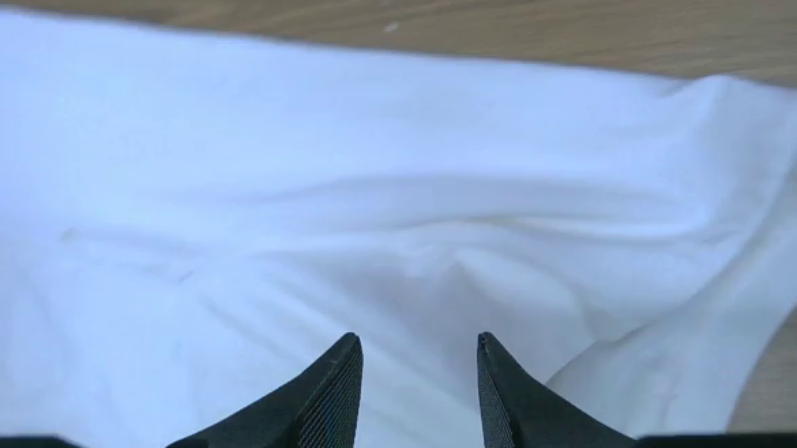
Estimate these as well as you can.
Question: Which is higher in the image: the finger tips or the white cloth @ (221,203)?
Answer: the white cloth @ (221,203)

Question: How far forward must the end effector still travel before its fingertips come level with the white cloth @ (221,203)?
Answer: around 11.8 cm

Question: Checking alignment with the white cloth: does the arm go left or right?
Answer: left

